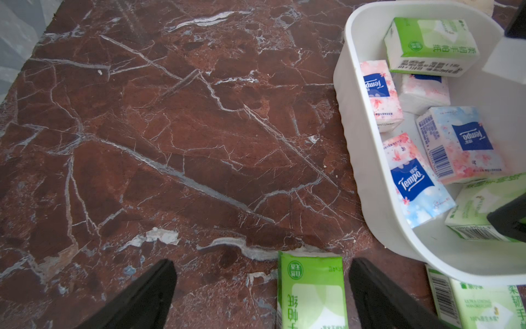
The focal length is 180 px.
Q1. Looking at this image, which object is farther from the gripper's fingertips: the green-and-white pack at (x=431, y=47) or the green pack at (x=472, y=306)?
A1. green-and-white pack

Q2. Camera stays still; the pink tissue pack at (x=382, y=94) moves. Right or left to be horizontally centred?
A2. left

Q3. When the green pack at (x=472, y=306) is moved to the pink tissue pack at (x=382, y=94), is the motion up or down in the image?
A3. up

